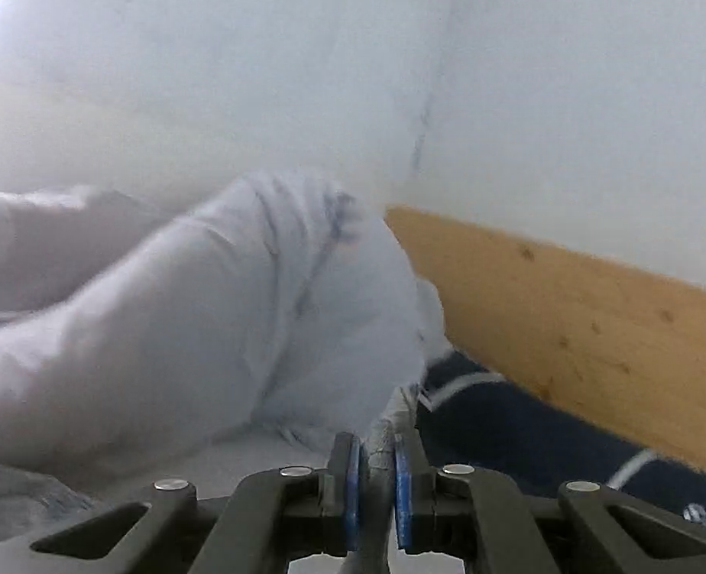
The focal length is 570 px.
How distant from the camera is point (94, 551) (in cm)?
7.3

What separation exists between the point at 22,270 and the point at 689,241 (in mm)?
1083

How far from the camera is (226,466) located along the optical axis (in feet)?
2.314

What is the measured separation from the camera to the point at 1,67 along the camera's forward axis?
891 millimetres

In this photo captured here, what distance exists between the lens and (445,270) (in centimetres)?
131.7

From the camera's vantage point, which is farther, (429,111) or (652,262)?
(429,111)

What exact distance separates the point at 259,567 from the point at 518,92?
1.357 metres

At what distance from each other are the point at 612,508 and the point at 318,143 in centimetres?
132.0

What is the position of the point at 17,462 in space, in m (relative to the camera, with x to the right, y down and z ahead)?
(-0.322, 0.162, 0.459)

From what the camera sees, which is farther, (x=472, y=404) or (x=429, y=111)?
(x=429, y=111)

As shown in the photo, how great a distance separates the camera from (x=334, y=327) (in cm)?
84.1

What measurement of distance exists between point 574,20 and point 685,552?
1.344m

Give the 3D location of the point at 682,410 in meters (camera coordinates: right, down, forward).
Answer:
(0.566, 0.207, 0.852)

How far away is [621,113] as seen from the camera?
1.053 metres

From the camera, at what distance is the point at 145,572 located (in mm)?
69

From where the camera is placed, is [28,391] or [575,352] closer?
[28,391]

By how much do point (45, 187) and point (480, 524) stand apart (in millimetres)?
1126

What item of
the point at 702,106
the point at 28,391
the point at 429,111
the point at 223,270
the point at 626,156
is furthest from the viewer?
the point at 429,111

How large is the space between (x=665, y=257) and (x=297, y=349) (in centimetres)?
69.5

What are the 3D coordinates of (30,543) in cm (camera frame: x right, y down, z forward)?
(-4.7, 3.6, 6.8)

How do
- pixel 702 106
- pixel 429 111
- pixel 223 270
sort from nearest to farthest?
1. pixel 223 270
2. pixel 702 106
3. pixel 429 111

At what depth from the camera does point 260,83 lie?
121.9 cm

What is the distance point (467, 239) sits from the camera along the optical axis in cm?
128.4
